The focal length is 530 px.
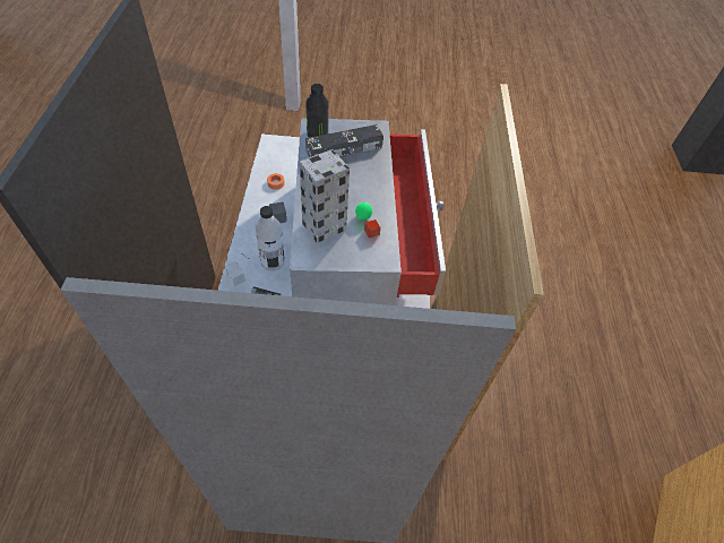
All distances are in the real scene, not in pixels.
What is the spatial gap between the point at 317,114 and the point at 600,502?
5.539 ft

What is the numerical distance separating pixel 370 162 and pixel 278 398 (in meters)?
0.69

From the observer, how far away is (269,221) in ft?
4.18

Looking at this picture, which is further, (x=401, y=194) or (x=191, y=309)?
(x=401, y=194)

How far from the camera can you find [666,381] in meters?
2.23

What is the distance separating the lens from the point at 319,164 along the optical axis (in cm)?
105.1

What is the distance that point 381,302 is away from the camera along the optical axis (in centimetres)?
122.9

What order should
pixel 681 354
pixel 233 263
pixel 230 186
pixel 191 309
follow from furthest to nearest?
1. pixel 230 186
2. pixel 681 354
3. pixel 233 263
4. pixel 191 309

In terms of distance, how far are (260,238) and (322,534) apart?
41.94 inches

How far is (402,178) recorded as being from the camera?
57.84 inches

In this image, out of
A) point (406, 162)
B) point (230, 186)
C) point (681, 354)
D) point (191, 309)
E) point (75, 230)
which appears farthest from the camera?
point (230, 186)

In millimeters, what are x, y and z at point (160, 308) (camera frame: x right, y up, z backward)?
(-258, -47, -674)

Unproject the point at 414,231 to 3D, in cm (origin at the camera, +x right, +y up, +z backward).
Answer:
(13.5, 10.3, -135.3)

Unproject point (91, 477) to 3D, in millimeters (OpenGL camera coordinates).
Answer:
(-962, -733, -1872)

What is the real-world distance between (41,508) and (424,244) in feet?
5.27

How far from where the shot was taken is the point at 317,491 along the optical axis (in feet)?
4.36

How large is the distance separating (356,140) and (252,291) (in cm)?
46.1

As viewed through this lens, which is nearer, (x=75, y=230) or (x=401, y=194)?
(x=75, y=230)

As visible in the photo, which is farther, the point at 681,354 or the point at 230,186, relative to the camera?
the point at 230,186

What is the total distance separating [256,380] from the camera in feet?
2.72

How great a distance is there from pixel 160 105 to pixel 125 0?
0.32m

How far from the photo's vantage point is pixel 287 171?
1.64 m

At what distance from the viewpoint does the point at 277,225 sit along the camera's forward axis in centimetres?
129.8
